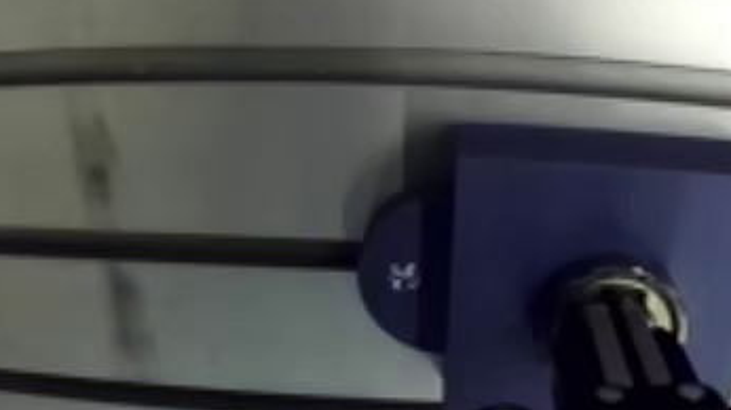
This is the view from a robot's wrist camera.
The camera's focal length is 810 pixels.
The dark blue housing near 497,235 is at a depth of 0.176 meters.
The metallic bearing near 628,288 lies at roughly 0.170 meters from the camera.
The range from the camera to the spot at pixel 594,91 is 0.189 meters.
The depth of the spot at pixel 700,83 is 0.185 meters.
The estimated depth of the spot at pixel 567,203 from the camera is 0.172 meters.
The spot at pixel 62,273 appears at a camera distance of 0.220 meters.
